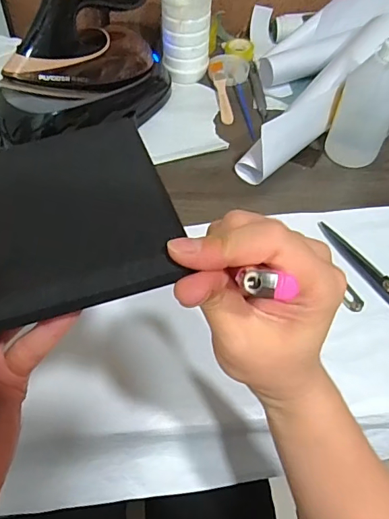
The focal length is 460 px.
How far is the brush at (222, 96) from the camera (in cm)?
74.8
